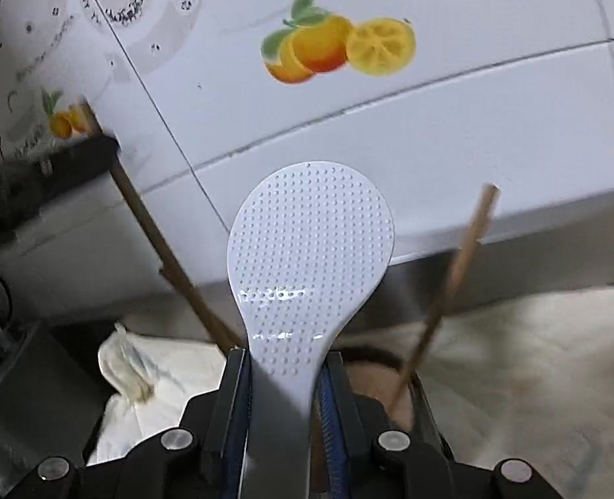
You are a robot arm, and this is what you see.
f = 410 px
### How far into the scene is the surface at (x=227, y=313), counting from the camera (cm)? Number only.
36.4

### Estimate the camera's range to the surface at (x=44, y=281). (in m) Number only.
0.476

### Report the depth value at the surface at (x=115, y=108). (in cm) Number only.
29.6

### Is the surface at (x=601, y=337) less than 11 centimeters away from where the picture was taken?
No.

